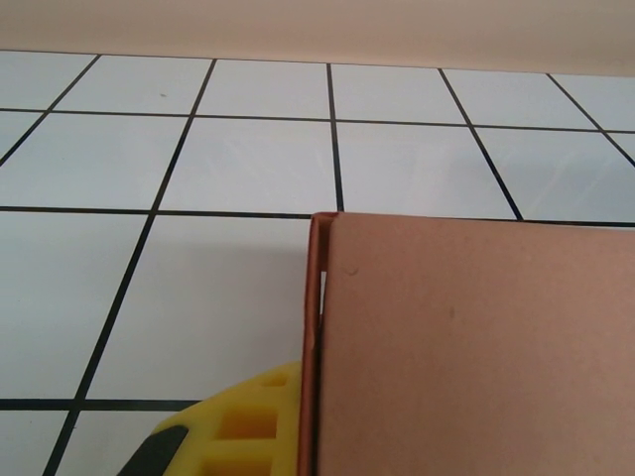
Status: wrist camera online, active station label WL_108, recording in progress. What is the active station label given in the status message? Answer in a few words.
WL_108
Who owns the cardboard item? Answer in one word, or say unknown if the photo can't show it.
Unknown
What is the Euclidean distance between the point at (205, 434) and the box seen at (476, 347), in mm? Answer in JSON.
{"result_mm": 46}
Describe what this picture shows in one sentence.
A brown cardboard box is seen up close on a white tiled surface with dark grout lines, with part of a yellow and black gripper behind its left edge and a plain beige surface at the top.
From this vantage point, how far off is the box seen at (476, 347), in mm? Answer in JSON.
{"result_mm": 64}
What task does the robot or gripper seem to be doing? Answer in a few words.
Possibly handling a cardboard box
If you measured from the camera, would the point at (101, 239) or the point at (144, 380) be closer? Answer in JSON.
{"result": "point at (144, 380)"}
